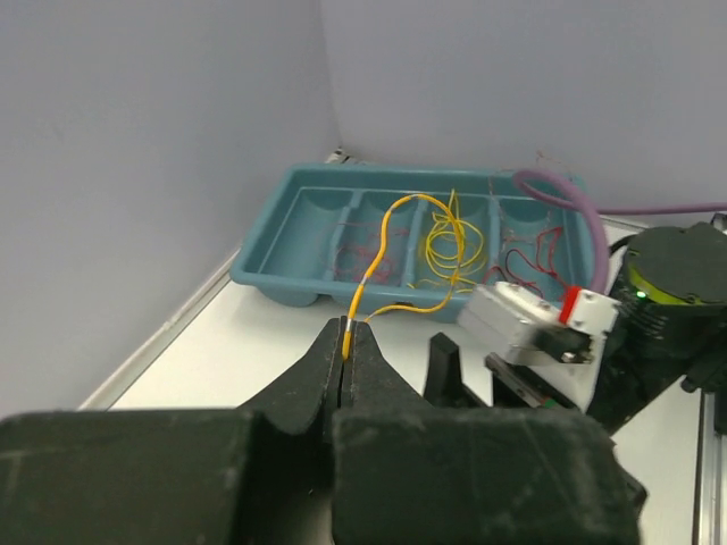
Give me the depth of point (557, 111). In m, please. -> 0.758 m.
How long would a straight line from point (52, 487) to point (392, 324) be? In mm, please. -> 646 mm.
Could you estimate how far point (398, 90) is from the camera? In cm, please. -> 86.6 cm.
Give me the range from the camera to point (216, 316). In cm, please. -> 71.5 cm.
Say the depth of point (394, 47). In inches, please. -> 31.8 in.
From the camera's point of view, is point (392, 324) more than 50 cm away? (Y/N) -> Y.
